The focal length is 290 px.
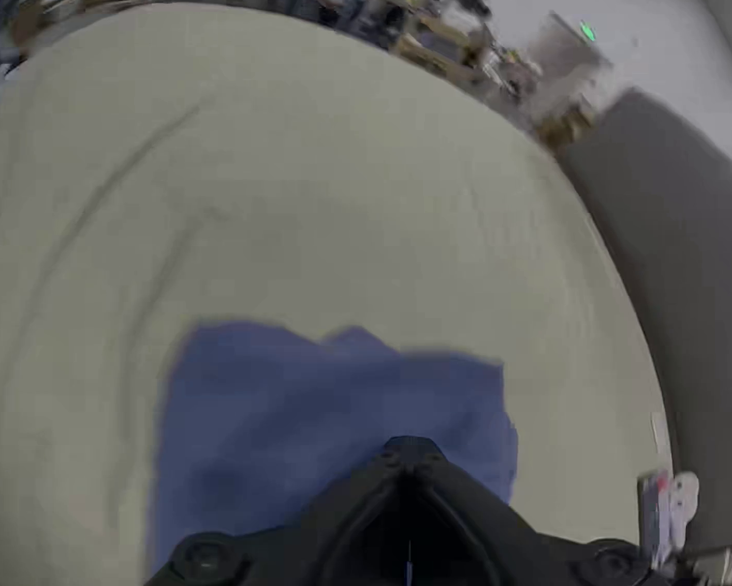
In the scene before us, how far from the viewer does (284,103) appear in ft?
1.21

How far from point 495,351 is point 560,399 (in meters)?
0.11

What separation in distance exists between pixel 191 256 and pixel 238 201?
0.07m

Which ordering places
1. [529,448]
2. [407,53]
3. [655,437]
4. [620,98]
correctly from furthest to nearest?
[407,53]
[620,98]
[655,437]
[529,448]

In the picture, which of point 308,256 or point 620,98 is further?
point 620,98

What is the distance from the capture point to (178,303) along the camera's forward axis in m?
0.19

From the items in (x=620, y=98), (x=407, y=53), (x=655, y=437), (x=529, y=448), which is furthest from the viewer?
(x=407, y=53)

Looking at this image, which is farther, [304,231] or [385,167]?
[385,167]

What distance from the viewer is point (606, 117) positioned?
744mm

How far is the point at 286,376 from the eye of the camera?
0.611 ft

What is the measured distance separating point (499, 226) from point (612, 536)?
18.19 inches

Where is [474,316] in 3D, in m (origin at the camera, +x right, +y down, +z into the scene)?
(0.108, 0.023, 0.279)

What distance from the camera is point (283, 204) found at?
0.876 ft

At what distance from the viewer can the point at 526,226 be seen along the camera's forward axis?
16.97 inches

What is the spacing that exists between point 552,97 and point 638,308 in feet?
20.98

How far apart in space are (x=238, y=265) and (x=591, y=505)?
434 mm

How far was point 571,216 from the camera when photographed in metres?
0.59

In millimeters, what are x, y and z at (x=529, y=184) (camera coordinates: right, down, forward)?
(356, -253, 562)

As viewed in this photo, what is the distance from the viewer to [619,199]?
650 mm

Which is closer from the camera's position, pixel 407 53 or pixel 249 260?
pixel 249 260

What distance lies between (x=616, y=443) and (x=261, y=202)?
1.705 feet

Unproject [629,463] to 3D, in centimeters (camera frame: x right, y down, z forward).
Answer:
(36.9, 24.5, 25.2)

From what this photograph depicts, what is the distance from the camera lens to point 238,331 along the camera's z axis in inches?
7.57
